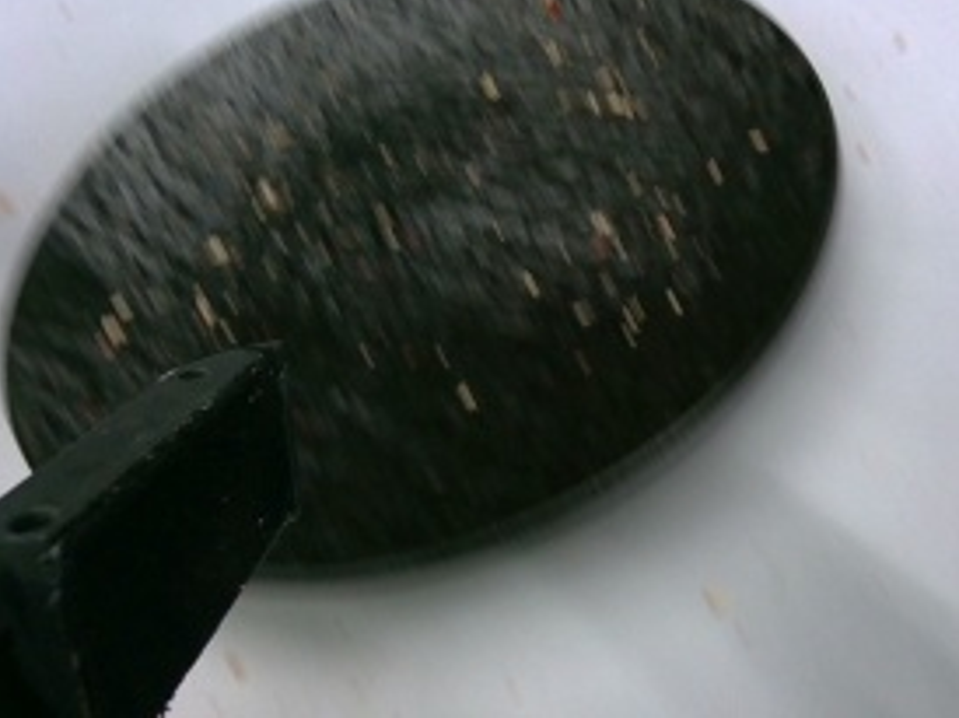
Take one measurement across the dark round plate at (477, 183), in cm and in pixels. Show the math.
Physical size ~ 19.9 cm
Edge pixels: (22, 446), (814, 73)
Size in pixels = sqrt((814 - 22)**2 + (446 - 73)**2) = 875 px
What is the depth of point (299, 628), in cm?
15.0
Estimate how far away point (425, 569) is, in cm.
15.3
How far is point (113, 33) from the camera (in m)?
0.316
